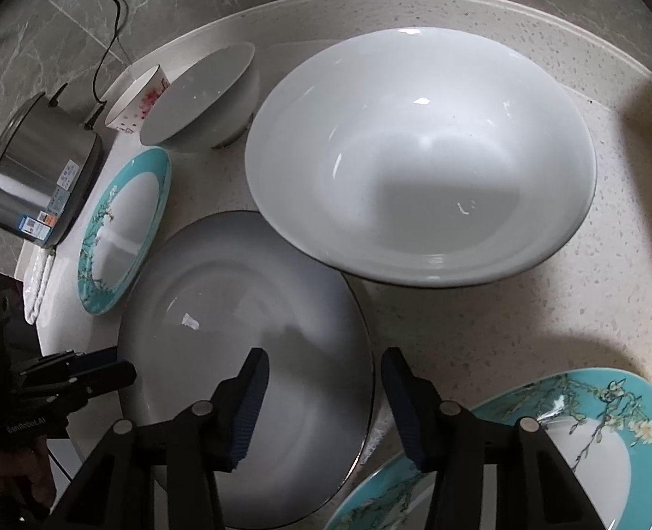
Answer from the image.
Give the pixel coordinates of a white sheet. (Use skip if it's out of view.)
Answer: skip
